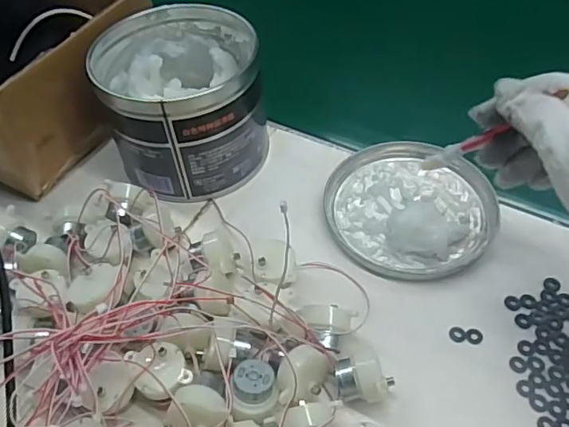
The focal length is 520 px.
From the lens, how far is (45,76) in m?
0.392

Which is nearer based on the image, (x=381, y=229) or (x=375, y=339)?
(x=375, y=339)

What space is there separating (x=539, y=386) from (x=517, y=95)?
6.94 inches

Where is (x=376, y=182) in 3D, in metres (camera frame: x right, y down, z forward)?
(0.076, -0.025, 0.433)

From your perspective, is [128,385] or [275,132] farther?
[275,132]

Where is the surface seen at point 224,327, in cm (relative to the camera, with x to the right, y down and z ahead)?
(-3.7, 7.0, 32.2)

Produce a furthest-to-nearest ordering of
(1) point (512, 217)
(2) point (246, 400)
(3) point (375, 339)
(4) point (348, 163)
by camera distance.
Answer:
(4) point (348, 163)
(1) point (512, 217)
(3) point (375, 339)
(2) point (246, 400)

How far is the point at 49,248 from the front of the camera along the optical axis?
0.369 m

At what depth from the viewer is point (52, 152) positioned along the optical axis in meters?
0.425

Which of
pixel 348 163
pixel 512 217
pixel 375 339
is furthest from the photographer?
pixel 348 163

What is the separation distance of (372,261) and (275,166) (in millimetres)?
127

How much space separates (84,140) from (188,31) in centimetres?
12.9

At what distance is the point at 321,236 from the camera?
0.406m

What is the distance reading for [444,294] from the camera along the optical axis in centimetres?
36.2

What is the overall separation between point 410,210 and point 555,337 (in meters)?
0.126

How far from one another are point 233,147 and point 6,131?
0.543 feet

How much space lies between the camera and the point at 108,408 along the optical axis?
11.77 inches

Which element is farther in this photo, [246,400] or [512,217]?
[512,217]

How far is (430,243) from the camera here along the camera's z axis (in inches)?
14.97

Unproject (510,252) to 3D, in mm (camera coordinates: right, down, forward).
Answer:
(164, 28, 380)

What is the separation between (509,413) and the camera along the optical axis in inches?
12.26

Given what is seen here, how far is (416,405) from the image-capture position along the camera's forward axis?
319mm

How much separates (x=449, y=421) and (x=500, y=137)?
0.572 ft
